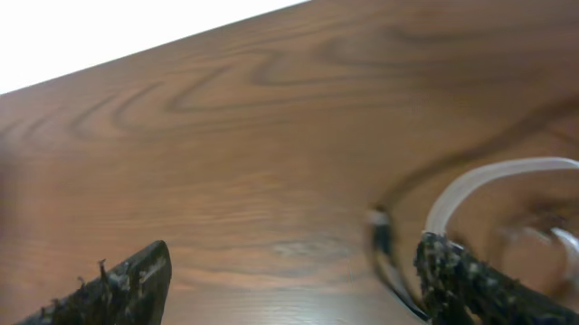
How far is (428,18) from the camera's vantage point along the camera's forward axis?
323 mm

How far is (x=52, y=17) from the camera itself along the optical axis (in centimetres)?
37.5

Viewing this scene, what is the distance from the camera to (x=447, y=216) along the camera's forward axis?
28.2cm

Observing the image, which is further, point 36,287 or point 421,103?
point 36,287

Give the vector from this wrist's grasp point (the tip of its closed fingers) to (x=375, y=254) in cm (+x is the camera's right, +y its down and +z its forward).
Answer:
(9.0, 5.9, 20.1)

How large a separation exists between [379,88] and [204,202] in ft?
0.823

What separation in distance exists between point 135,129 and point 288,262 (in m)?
0.296

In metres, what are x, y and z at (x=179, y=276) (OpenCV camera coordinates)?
(-0.133, 0.144, 0.363)

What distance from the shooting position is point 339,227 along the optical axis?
1.025ft

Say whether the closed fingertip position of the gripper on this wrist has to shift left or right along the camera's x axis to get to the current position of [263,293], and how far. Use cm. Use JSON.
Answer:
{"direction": "left", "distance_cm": 2.5}

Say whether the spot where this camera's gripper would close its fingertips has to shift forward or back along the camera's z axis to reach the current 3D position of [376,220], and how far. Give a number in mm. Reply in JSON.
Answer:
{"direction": "forward", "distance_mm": 207}

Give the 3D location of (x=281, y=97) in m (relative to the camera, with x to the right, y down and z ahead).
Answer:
(-0.006, -0.078, 0.363)

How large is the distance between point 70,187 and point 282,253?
0.363 meters

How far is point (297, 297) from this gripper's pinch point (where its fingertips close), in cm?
24.4

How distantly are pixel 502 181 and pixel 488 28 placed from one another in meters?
0.159

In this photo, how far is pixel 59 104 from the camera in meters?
0.498

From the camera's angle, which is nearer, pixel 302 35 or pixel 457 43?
pixel 457 43

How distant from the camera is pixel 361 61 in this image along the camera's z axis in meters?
0.339

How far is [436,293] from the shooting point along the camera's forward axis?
8.5 centimetres

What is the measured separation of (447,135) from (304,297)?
223mm

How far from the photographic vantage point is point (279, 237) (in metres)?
0.331

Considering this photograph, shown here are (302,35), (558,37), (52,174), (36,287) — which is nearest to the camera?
(558,37)

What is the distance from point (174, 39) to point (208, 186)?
0.232m

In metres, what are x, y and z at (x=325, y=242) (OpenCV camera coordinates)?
(0.041, 0.087, 0.314)

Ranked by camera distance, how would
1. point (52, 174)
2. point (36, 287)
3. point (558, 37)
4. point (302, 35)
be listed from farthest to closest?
point (52, 174) > point (36, 287) > point (302, 35) > point (558, 37)

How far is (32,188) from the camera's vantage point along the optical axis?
48.3 cm

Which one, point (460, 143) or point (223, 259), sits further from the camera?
point (223, 259)
